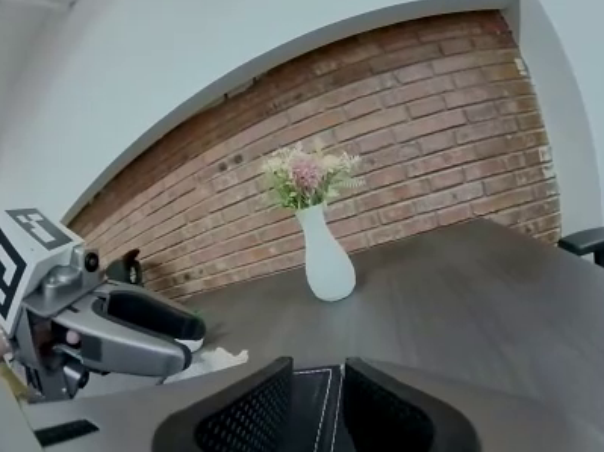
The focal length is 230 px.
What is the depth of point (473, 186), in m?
0.636
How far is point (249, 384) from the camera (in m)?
0.078
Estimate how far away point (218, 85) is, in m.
0.593
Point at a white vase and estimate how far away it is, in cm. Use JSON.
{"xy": [329, 268], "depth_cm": 46.5}
